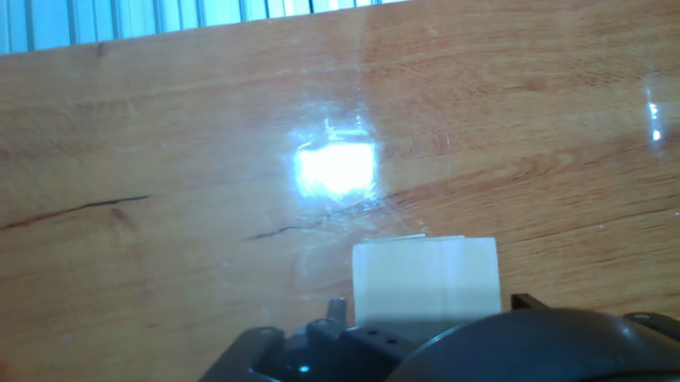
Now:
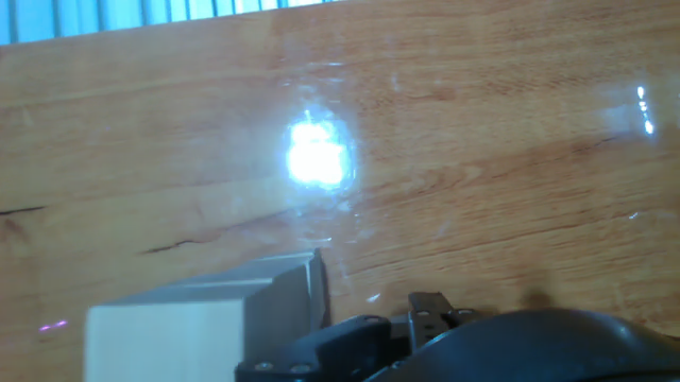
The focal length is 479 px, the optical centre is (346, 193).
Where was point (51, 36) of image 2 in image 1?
[152, 32]
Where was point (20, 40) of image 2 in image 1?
[123, 36]
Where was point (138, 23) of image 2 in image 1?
[237, 20]
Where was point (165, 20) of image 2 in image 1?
[263, 17]
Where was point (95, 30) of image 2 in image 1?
[194, 26]
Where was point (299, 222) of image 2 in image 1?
[397, 208]
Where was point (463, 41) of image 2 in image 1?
[552, 35]
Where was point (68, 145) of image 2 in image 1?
[173, 137]
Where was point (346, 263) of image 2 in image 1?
hidden
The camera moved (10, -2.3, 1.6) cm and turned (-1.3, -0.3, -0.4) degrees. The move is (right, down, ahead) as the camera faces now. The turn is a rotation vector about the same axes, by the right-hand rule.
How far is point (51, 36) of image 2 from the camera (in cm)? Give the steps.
Match in image 1: (152, 32)
Lens distortion: small
Corrected for the turn = (152, 32) rotated by (1.3, 0.3, 0.4) degrees = (155, 19)
Parallax in x = 155 - 51 = 104 px
Pixels from centre = 155 - 346 = -191 px
Depth = (focal length × move right - pixels from centre × move ahead) / parallax = (479 × 10 - (-191) × 1.6) / 104 = (4790 - (-305.6)) / 104 = 5095.6 / 104 = 49.0 cm
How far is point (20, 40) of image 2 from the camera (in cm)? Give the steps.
Match in image 1: (123, 36)
Lens distortion: small
Corrected for the turn = (123, 36) rotated by (1.3, 0.3, 0.4) degrees = (125, 23)
Parallax in x = 125 - 20 = 105 px
Pixels from centre = 125 - 346 = -221 px
Depth = (focal length × move right - pixels from centre × move ahead) / parallax = (479 × 10 - (-221) × 1.6) / 105 = (4790 - (-353.6)) / 105 = 5143.6 / 105 = 49.0 cm
